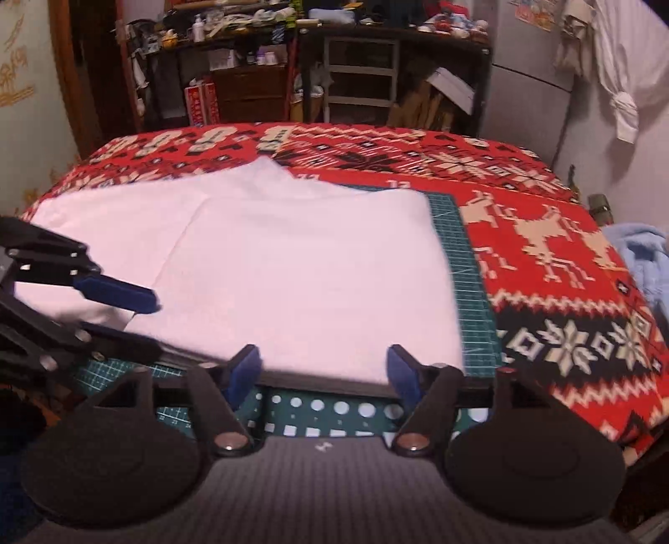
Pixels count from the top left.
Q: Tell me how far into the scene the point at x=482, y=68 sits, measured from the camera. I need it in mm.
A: 1160 millimeters
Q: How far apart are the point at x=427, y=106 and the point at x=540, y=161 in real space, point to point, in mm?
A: 1180 millimeters
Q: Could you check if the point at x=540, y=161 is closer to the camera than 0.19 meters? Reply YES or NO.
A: NO
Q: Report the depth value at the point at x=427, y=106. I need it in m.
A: 1.414 meters
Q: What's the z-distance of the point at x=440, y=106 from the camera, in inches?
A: 55.0 inches
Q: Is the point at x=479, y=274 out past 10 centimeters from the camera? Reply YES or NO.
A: YES
